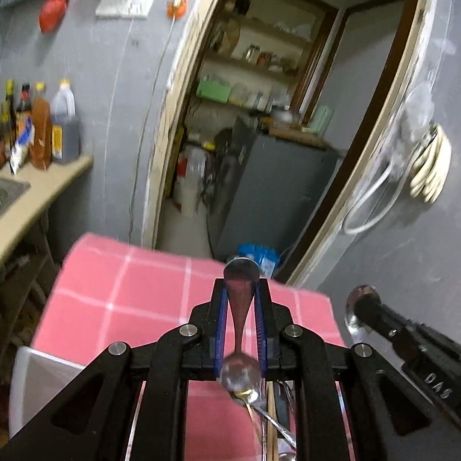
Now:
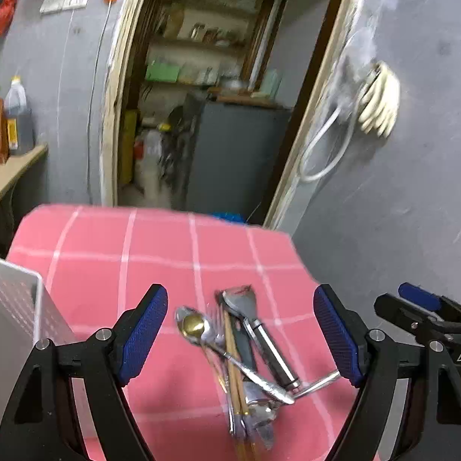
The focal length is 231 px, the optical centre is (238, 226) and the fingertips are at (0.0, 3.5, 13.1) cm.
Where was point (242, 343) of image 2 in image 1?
[281, 407]
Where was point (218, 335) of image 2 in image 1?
[261, 399]
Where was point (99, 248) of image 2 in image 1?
[152, 305]
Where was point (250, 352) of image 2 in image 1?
[287, 415]
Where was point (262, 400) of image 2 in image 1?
[290, 453]
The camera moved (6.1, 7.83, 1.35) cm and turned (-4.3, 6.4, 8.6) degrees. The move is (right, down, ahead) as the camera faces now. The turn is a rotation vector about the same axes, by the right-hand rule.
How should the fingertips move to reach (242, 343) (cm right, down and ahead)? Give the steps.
In image 1: (281, 407)
Lens distortion: too large to triangulate
Depth ~ 25.7 cm
Right of the camera ~ 0.5 cm
Down from the camera ~ 14.3 cm
Offset = (right, down, depth) - fingertips = (0.5, 14.3, 25.7) - (0.0, 3.5, 13.1) = (0.5, 10.8, 12.6) cm
Between the fingers? no
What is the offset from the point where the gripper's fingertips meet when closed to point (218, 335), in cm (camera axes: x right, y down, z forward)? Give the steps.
In image 1: (261, 399)
Lens distortion: too large to triangulate
Depth ~ 25.9 cm
Right of the camera ~ -2.5 cm
Down from the camera ~ 13.2 cm
Offset = (right, down, depth) - fingertips = (-2.5, 13.2, 25.9) - (0.0, 3.5, 13.1) = (-2.5, 9.7, 12.8) cm
Between the fingers? no
